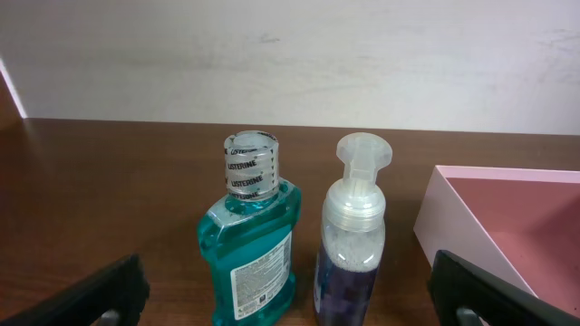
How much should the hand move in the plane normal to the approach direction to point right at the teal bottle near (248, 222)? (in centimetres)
Move the gripper 2 cm left and 4 cm down.

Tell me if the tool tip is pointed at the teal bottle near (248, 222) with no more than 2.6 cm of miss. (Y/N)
N

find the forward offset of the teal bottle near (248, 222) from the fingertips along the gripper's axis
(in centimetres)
7 cm from the fingertips.

